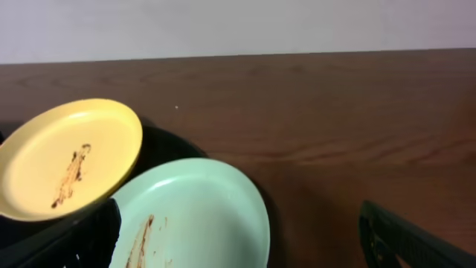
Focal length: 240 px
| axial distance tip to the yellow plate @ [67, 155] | 21 cm |
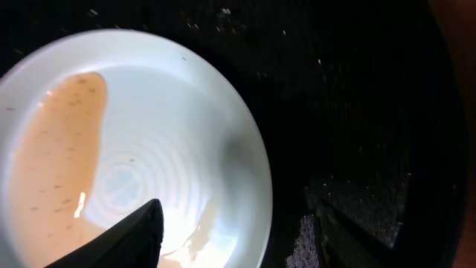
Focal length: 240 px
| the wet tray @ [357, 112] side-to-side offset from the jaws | 7 cm right |
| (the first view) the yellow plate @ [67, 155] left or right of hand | left |
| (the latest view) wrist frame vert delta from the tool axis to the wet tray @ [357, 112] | 2 cm up |
